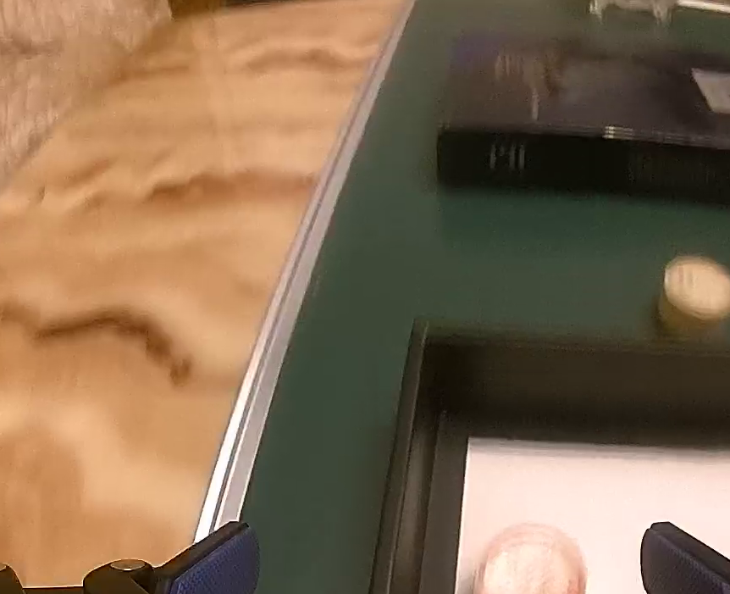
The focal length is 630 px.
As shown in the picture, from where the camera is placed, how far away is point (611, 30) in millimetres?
609

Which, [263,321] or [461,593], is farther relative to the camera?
[263,321]

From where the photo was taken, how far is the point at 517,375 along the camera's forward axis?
0.832 feet

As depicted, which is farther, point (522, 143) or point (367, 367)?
point (522, 143)

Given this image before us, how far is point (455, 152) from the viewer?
390mm

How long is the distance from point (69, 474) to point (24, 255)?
0.763ft

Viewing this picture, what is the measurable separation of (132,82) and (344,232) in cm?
44.4

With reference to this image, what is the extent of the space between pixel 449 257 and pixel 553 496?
0.529 feet

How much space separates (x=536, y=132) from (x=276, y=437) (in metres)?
0.234

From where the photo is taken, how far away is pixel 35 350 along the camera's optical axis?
0.376 metres

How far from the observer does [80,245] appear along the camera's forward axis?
0.451m

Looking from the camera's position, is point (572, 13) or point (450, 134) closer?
point (450, 134)

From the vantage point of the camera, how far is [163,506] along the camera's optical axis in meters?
0.283

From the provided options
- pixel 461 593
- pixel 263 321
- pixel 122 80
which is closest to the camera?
pixel 461 593

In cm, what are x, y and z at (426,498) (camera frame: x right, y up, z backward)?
(2.4, -8.1, -24.7)

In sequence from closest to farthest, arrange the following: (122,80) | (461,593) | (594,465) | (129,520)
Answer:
(461,593) → (594,465) → (129,520) → (122,80)

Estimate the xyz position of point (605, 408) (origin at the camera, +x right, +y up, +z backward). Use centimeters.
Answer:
(10.3, -4.7, -25.6)

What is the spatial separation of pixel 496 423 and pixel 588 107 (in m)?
0.230

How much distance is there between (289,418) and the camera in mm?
297

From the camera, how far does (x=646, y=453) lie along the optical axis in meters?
0.253

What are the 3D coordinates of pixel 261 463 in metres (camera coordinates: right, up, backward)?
(-0.048, -0.074, -0.280)

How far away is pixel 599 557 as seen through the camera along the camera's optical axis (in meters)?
0.223

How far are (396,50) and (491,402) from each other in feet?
1.441
